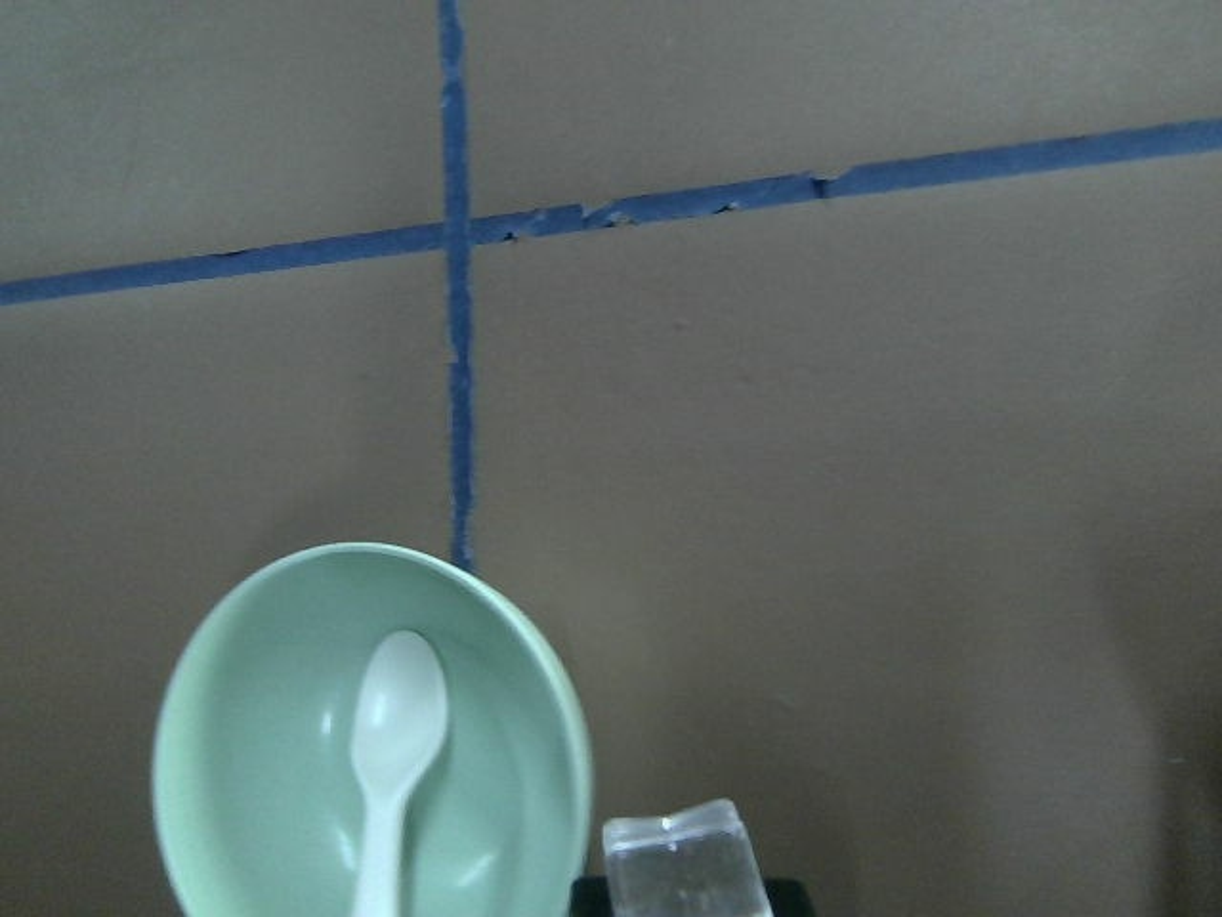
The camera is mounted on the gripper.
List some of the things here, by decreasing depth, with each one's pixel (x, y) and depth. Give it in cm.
white plastic spoon: [401, 711], 28.9 cm
light green bowl: [258, 805], 28.5 cm

